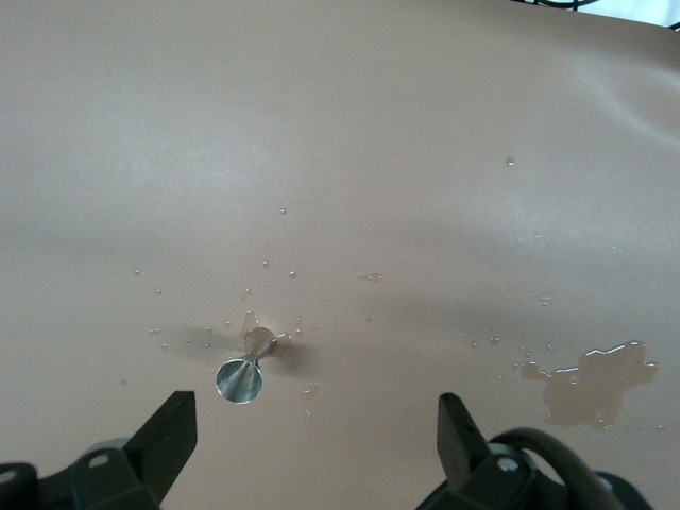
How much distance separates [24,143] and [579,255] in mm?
696

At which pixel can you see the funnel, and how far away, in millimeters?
[244, 372], 426 millimeters

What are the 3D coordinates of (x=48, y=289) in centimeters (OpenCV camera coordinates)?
(-37.5, 3.8, 51.9)

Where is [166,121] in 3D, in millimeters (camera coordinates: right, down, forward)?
(-212, -165, 489)

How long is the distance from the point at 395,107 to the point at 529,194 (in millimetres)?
196

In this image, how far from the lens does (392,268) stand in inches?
20.37

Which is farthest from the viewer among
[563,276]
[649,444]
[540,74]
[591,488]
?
[649,444]

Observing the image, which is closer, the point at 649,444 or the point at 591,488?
the point at 591,488

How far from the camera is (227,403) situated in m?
0.543

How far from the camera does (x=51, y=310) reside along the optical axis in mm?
523

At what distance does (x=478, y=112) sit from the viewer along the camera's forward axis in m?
0.491

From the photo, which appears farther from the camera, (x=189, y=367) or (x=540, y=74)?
(x=189, y=367)

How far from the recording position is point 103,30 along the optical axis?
47.4 centimetres

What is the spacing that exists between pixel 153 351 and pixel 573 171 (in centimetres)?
57.6

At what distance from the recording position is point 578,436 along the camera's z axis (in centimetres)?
55.4

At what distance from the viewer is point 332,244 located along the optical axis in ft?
1.682

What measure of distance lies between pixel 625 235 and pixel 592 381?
19.7 cm

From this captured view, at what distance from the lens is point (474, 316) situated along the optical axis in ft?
1.731
